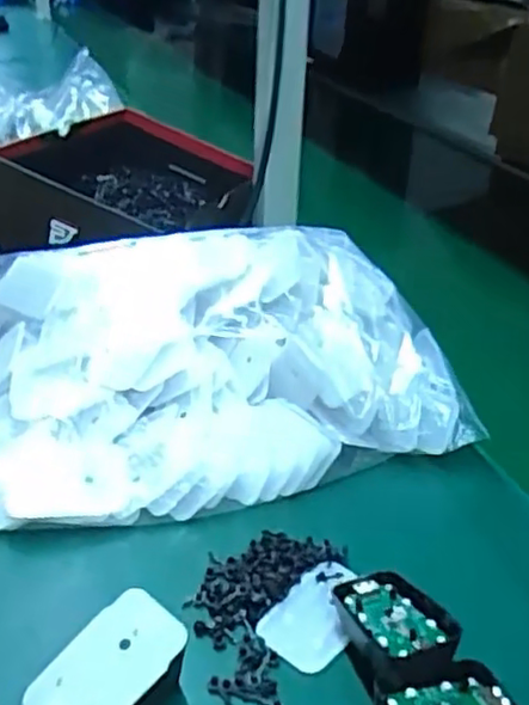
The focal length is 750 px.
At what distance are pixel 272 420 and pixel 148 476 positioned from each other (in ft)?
0.315

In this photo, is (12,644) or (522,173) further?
(522,173)

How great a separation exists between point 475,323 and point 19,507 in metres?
0.642

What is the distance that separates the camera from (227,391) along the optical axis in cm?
53.7

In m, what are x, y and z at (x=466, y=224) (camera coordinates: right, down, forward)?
(0.360, -0.229, 1.299)

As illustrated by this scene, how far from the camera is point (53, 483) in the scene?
46.6cm

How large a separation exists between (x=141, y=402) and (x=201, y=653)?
174 mm

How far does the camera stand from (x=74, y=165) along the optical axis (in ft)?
2.589

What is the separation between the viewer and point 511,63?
1194 mm

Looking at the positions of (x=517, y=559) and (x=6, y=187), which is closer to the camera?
(x=517, y=559)

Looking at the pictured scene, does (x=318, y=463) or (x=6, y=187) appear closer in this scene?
(x=318, y=463)

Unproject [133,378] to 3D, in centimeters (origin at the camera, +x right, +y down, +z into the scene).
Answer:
(-8.6, 1.6, 50.2)

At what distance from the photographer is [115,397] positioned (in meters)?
0.503

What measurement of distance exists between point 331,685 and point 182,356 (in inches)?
8.90

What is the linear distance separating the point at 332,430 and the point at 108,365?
0.519ft

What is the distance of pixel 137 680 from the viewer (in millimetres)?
349

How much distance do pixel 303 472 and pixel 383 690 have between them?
0.173 m

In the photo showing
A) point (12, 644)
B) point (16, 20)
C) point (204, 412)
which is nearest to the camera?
point (12, 644)

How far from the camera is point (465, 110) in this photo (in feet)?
4.444

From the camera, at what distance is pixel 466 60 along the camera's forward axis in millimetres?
1267

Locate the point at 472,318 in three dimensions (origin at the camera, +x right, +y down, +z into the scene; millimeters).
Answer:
(265, -43, 937)

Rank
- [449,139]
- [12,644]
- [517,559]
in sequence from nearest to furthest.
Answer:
1. [12,644]
2. [517,559]
3. [449,139]

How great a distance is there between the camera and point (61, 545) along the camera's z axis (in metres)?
0.466
